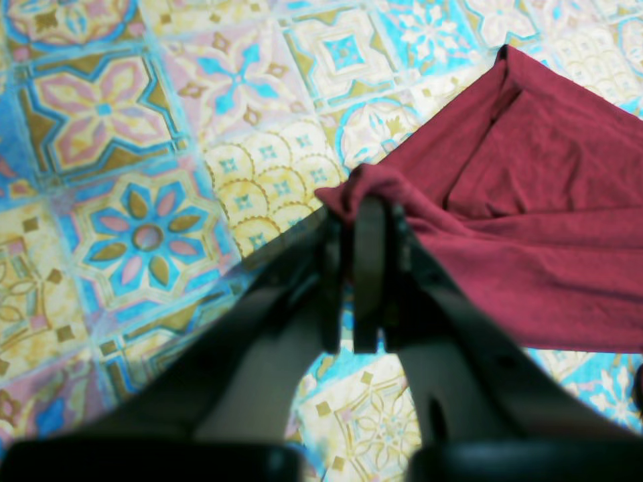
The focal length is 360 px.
please estimate depth for the spot at pixel 226,111
Answer in mm. No need to be exact. 274mm
Which has the larger distance to the camera, the spot at pixel 125,332 or the spot at pixel 196,92? the spot at pixel 196,92
How far away does the spot at pixel 291,84 sit from the point where this was shot? Answer in mm. No need to be exact. 289mm
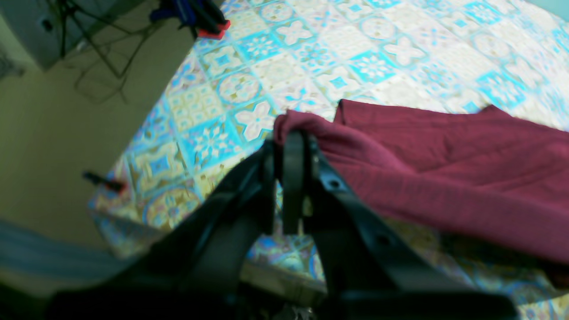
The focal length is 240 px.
please estimate depth for the spot at pixel 355,59
Answer in mm. No need to be exact. 510mm
Which has the larger distance to the camera, the spot at pixel 299,20 or the spot at pixel 289,254? the spot at pixel 299,20
How far away does the spot at pixel 182,162 sit from the point where this was shot? Answer in mm. No need to be exact. 387mm
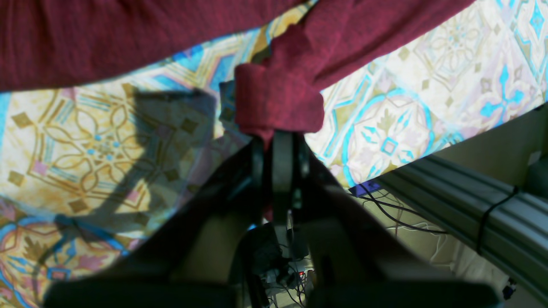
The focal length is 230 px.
please estimate depth for the spot at pixel 348,109
Answer in mm. No need to be exact. 161mm
Which has the larger distance to the camera, the spot at pixel 41,132 or the spot at pixel 515,240? the spot at pixel 515,240
How far away does the spot at pixel 49,112 sit from the point where this was shot? Answer in mm. No need to be exact. 111mm
